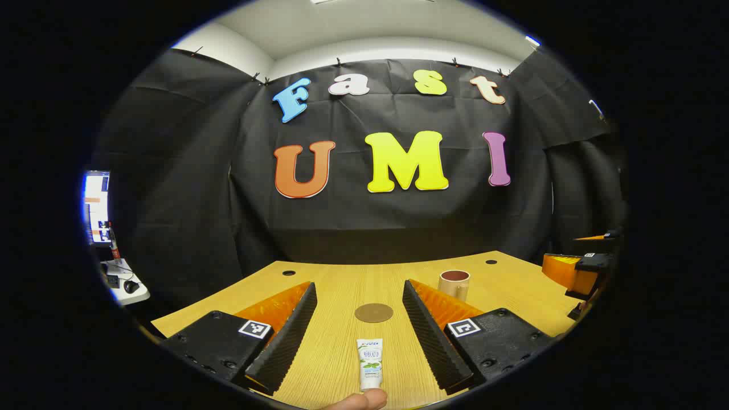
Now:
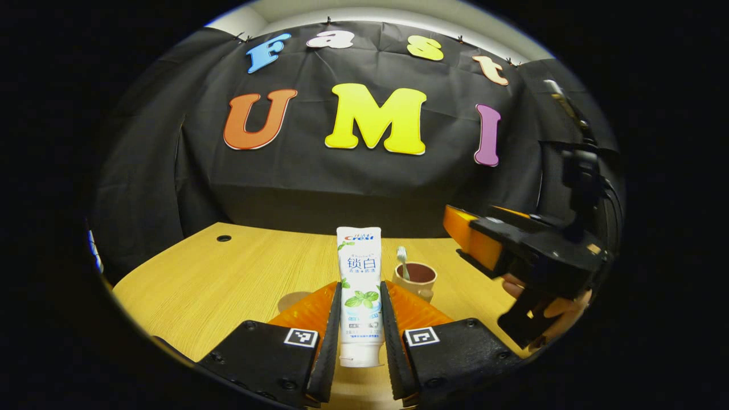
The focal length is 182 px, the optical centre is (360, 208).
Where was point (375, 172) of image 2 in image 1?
[412, 209]
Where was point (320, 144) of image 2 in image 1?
[364, 190]
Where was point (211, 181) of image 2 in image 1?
[268, 225]
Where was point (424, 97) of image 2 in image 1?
[440, 136]
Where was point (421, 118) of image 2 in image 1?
[441, 157]
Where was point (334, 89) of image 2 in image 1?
[366, 139]
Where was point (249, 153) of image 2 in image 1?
[303, 201]
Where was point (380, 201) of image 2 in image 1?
[419, 231]
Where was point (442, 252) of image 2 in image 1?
[475, 265]
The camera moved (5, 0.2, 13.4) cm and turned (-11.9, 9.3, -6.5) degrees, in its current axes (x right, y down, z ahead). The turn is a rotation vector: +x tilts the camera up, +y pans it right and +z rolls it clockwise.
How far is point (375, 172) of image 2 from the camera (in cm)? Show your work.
Match in image 1: (412, 209)
Lens distortion: small
With the camera's turn undone = (412, 209) rotated by (11.9, -9.3, 6.5) degrees = (383, 175)
Parallax in x = 383 - 375 = 8 px, too small to triangulate
Depth by eye ~ 58.3 cm
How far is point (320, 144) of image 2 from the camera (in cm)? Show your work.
Match in image 1: (364, 190)
Lens distortion: too large to triangulate
Depth by eye ~ 55.9 cm
